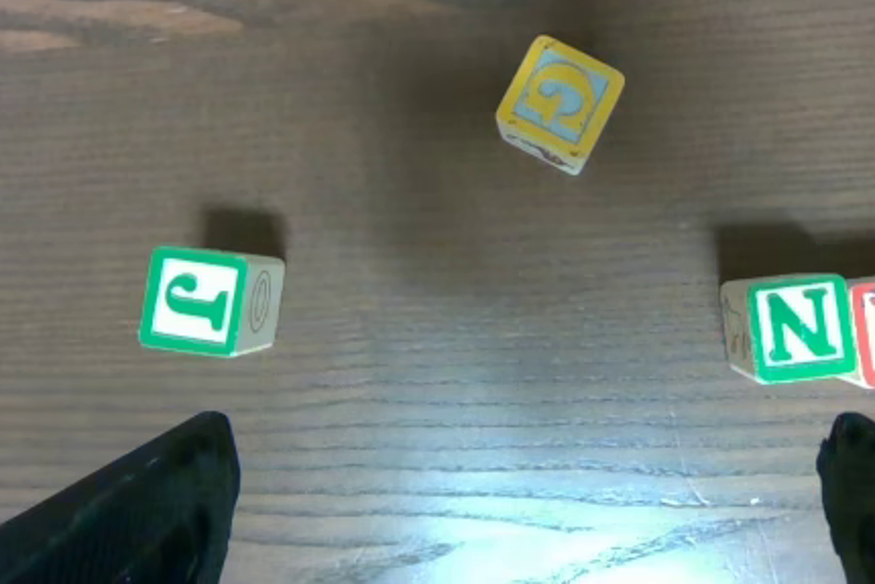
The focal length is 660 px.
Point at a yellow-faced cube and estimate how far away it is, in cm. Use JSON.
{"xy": [562, 96], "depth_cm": 19.8}
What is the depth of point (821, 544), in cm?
21.5
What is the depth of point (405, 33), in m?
0.232
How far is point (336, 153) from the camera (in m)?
0.230
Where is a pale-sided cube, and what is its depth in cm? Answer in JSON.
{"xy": [214, 298], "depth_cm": 19.6}
